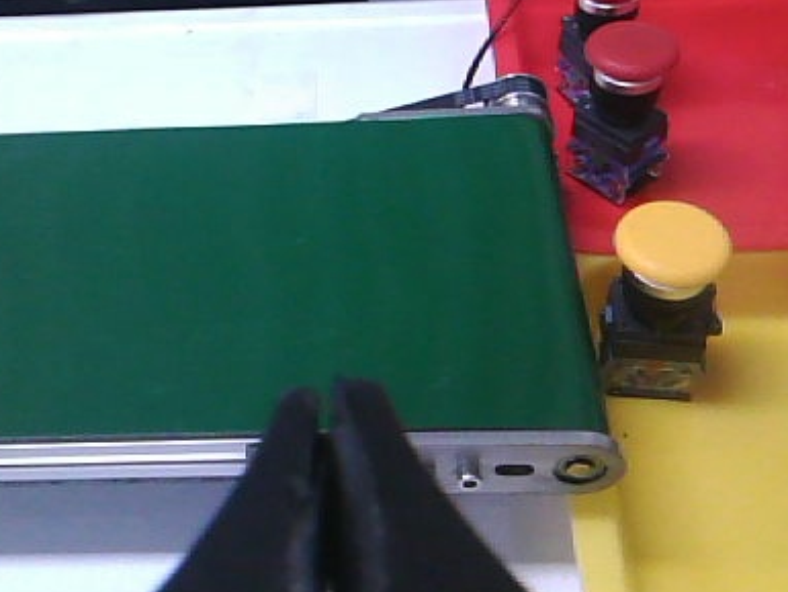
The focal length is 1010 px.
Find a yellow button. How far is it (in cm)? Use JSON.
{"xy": [672, 244], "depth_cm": 33.9}
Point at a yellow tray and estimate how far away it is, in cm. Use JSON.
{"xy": [786, 541], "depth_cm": 33.9}
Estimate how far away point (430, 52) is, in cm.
56.0
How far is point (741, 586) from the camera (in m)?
0.330
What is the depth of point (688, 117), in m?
0.496
